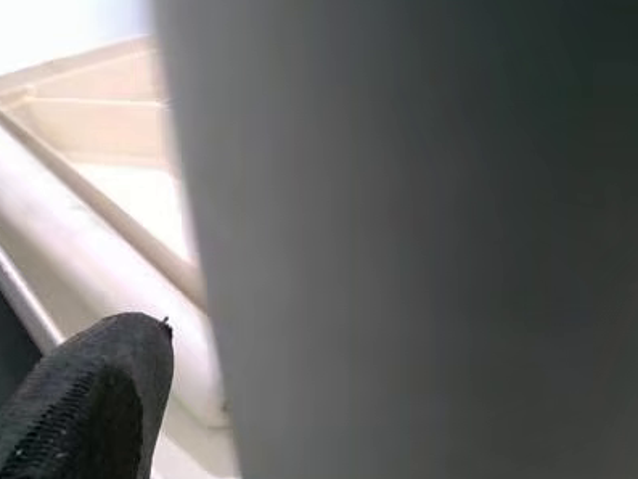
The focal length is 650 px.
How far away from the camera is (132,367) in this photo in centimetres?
7.9

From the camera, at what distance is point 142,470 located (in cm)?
8.0

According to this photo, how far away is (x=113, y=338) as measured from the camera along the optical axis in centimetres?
8.3

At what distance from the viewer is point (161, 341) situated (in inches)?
3.57

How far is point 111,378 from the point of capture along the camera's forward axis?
7.3cm

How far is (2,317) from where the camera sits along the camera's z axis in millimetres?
263

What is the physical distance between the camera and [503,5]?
0.066 metres
